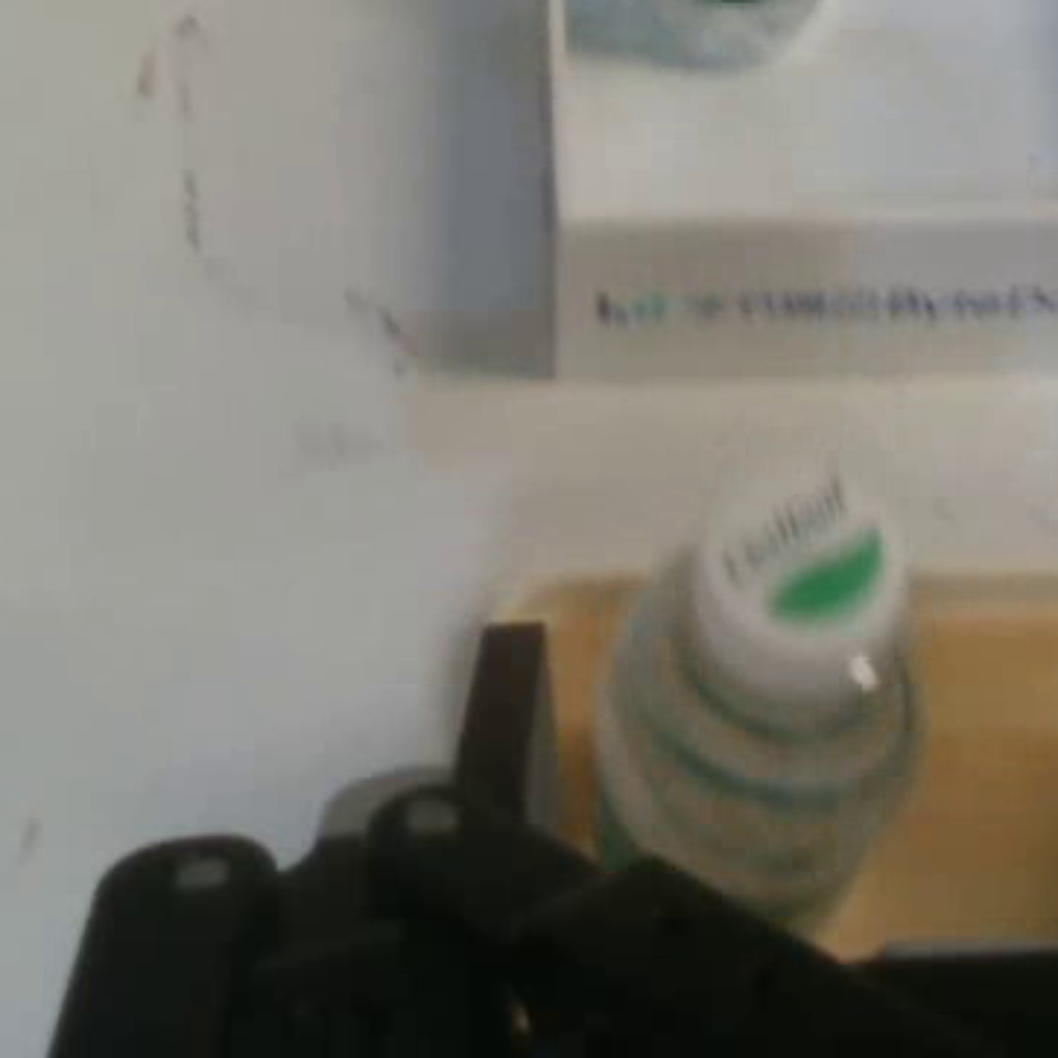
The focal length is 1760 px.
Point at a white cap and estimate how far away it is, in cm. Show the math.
Location: (796, 577)
Edges: (782, 466), (812, 706)
Size in pixels = sqrt((812 - 782)**2 + (706 - 466)**2) = 242 px
Actual size ~ 3.7 cm
Distance = focal length * actual size / size in pixels = 1760 * 3.7 / 242 = 26.9 cm
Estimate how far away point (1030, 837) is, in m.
0.43
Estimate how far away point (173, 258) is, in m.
0.50
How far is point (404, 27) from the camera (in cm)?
54.1
